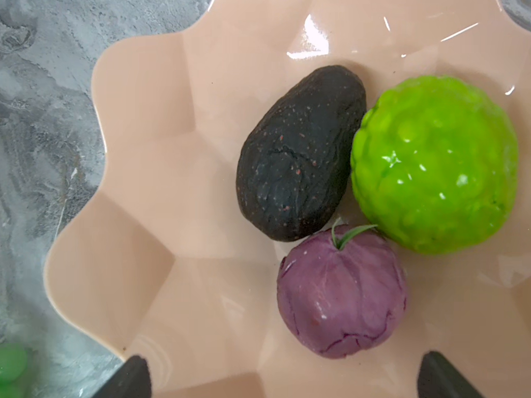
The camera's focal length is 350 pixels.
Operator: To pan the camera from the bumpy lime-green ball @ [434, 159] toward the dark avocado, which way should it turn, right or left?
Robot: Left
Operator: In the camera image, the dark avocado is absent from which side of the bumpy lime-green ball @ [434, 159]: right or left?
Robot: Right
